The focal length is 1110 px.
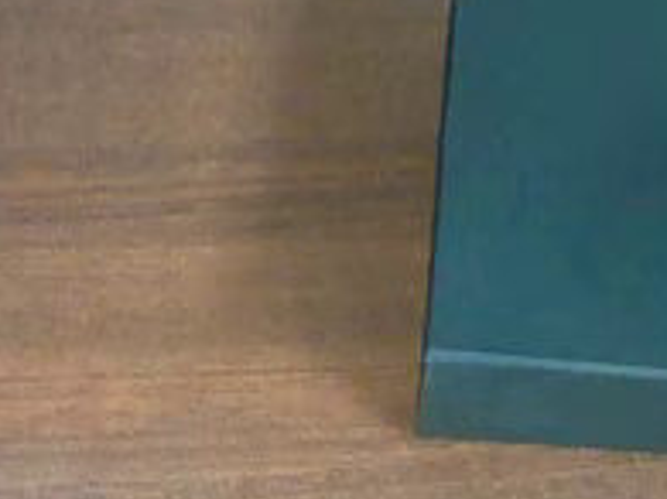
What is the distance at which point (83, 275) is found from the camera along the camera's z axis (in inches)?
18.10

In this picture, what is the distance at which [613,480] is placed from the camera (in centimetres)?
41.7

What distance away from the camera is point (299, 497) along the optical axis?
41.9 cm

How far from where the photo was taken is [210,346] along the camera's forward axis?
1.462 ft

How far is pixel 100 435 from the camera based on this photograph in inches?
16.96

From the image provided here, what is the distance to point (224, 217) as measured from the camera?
0.470 m

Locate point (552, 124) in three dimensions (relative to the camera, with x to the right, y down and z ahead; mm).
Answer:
(77, -44, 388)

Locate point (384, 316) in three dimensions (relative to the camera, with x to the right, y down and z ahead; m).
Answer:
(0.022, 0.027, 0.449)

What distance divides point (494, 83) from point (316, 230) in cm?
10.8

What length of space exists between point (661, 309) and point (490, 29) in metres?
0.122

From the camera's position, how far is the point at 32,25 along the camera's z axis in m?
0.512

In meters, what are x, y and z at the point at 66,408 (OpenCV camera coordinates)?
(-0.096, 0.060, 0.436)

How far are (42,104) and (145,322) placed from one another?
10.8 centimetres

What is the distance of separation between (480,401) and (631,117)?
11.4 centimetres

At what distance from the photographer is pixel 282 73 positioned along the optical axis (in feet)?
1.641

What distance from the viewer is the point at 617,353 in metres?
0.349
